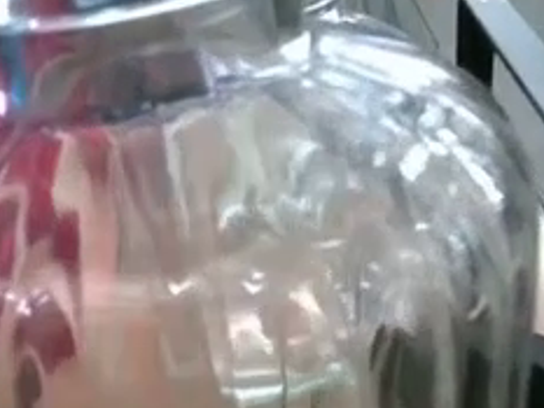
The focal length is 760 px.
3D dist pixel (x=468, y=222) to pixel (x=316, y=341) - 1.8 centimetres
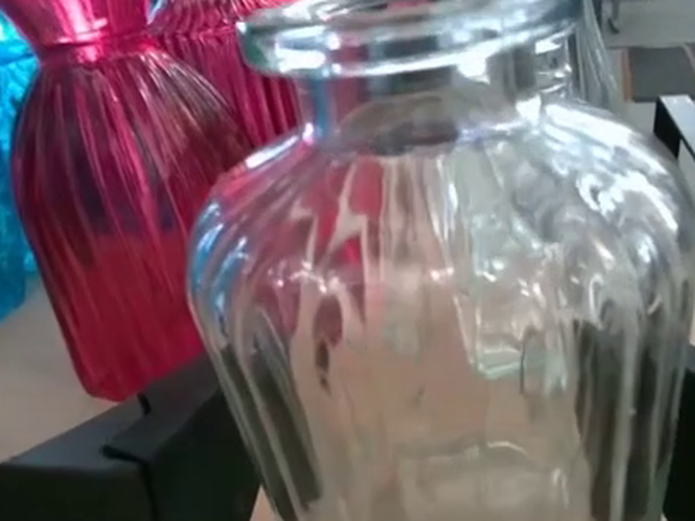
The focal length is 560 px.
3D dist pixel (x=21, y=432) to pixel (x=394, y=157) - 14.5 centimetres
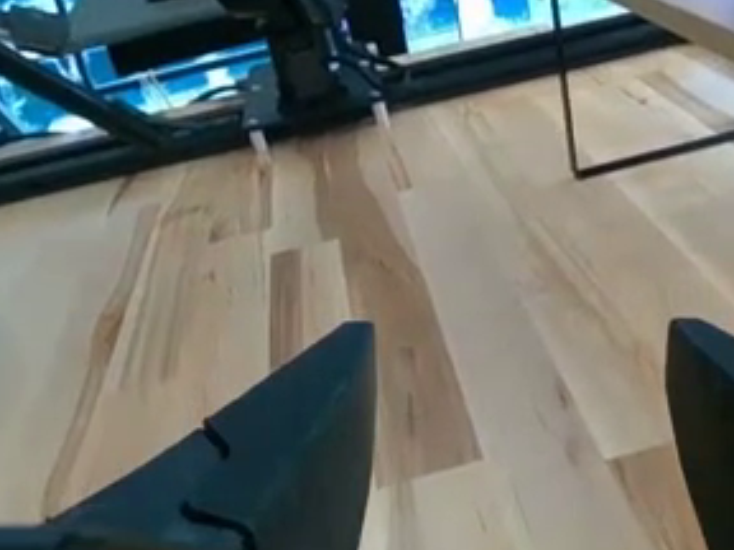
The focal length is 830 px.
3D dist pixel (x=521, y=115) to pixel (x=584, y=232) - 21.0 centimetres
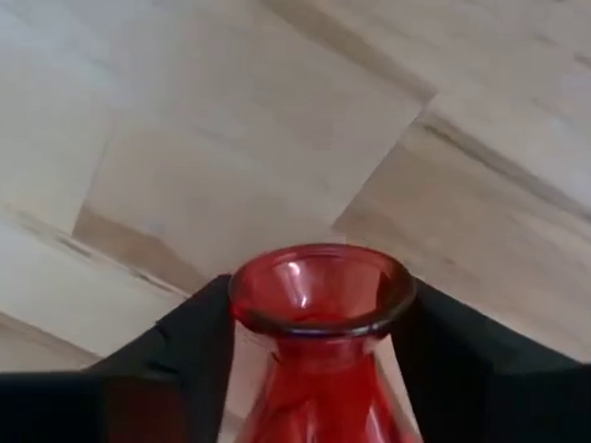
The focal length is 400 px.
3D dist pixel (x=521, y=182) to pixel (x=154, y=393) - 9.9 centimetres
